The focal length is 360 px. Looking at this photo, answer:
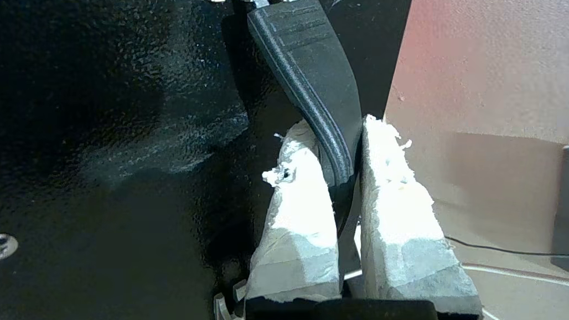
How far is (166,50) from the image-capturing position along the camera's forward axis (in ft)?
0.289

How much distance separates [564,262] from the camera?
36.0cm

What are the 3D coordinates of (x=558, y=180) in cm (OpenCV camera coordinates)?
(25.7, 2.0, 31.4)

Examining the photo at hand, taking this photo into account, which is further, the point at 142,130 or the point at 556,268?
the point at 556,268

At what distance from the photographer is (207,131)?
0.352ft

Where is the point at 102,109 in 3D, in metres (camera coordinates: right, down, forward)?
(-0.043, -0.012, 0.087)

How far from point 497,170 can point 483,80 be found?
10.7cm

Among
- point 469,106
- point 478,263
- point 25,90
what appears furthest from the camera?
point 478,263

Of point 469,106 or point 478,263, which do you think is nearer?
point 469,106

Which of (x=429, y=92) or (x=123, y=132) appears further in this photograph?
(x=429, y=92)

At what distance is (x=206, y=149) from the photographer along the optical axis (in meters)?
0.111

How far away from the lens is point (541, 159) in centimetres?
31.5

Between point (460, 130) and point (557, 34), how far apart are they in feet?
0.479

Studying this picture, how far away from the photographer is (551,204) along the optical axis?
1.101ft

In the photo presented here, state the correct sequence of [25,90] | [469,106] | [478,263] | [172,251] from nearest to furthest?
1. [25,90]
2. [172,251]
3. [469,106]
4. [478,263]

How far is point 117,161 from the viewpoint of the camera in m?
0.096

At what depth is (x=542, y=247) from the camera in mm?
374

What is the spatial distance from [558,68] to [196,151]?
28.6cm

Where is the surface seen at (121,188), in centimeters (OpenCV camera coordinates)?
(-4.4, 0.8, 10.0)

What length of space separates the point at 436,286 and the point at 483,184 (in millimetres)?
382

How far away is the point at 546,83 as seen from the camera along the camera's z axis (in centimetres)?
27.0

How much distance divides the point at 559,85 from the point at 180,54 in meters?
0.299
